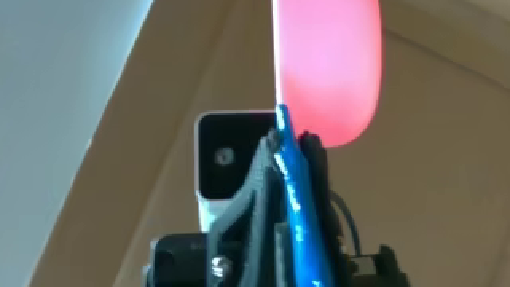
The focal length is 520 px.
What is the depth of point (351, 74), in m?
0.15
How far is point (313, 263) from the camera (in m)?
0.10
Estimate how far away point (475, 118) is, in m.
0.90
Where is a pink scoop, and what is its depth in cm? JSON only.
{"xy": [327, 18], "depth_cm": 15.4}
